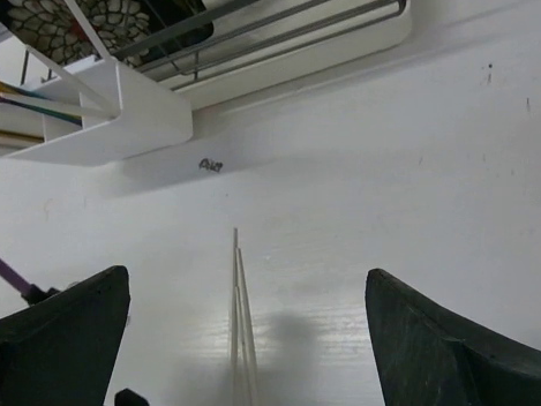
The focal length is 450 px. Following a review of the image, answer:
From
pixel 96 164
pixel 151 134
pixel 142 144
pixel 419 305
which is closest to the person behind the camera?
pixel 419 305

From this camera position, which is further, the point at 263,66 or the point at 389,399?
the point at 263,66

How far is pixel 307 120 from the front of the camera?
1.406ft

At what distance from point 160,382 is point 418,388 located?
36.7 cm

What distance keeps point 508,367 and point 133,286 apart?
43.4cm

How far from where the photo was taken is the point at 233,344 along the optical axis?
39.2 cm

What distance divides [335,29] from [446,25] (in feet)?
0.32

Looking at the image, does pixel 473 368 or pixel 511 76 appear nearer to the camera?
pixel 473 368

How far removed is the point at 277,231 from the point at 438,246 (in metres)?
0.14

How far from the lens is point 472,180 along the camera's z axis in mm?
349

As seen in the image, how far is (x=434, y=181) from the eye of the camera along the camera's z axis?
36.1 centimetres

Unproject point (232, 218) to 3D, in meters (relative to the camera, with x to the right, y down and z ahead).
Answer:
(-0.037, 0.015, 0.433)

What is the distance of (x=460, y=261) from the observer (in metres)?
0.34

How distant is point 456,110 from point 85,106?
0.30m

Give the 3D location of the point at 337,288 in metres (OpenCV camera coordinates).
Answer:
(0.054, 0.070, 0.369)

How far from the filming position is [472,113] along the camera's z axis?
364mm

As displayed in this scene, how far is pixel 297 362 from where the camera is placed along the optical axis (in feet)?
1.20

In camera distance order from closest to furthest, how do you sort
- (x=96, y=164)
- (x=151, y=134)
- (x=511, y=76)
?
1. (x=511, y=76)
2. (x=151, y=134)
3. (x=96, y=164)

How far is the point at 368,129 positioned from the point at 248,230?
14.0cm

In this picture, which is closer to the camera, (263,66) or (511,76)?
(511,76)

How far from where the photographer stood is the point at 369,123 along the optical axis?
1.311 feet

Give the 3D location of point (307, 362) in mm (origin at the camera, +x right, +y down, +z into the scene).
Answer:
(30, 129, 361)

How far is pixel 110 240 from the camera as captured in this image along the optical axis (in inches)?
19.43
